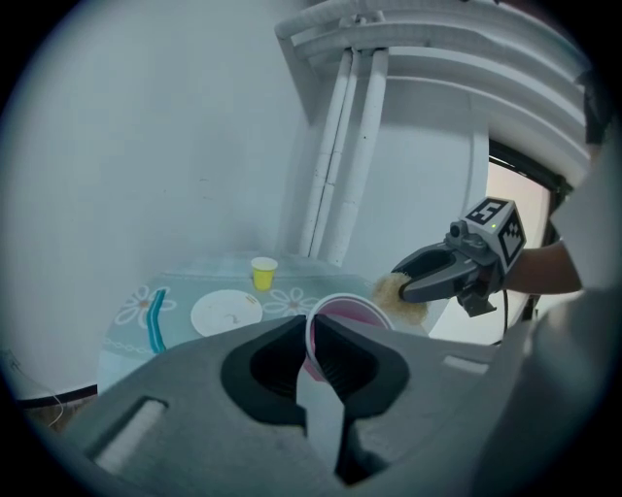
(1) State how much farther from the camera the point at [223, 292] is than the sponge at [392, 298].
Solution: Approximately 16.8cm.
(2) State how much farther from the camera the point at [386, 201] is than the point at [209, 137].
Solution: Approximately 29.5cm.
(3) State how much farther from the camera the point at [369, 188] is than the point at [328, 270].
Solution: Approximately 15.7cm.
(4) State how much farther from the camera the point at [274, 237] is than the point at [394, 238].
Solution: Approximately 23.3cm.
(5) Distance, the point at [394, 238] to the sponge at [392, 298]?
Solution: Approximately 70.1cm.
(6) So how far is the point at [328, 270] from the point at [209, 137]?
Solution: Approximately 77.8cm.
